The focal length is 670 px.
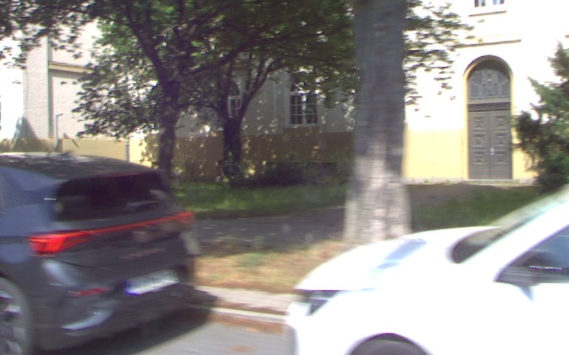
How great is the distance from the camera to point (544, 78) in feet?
79.6

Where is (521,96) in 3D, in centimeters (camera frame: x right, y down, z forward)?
(868, -290, 2480)

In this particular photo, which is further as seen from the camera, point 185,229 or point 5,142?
point 5,142

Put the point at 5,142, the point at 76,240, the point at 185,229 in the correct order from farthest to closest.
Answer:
the point at 5,142 > the point at 185,229 > the point at 76,240

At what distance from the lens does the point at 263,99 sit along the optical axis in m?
30.2

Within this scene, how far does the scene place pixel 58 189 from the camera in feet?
15.9

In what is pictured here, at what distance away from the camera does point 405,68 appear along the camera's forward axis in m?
7.39

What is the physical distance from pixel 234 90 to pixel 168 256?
1046 inches

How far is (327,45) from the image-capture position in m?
14.9

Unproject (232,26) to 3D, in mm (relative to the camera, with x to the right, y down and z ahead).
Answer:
(-1310, -3640, 16573)

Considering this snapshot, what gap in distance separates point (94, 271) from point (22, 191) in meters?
0.83

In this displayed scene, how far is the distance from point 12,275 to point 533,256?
345 centimetres

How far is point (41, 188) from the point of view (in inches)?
188

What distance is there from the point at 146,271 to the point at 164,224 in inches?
17.4

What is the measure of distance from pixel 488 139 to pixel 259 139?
32.9ft

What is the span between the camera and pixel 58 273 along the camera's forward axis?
4.57 metres

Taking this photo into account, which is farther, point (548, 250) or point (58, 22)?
point (58, 22)

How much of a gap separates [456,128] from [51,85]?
58.9ft

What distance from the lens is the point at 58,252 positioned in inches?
184

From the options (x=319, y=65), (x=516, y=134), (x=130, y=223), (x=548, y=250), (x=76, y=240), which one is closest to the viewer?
(x=548, y=250)

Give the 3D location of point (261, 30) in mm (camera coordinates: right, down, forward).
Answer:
(-563, -3382, 15840)

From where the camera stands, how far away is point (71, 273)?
459 centimetres
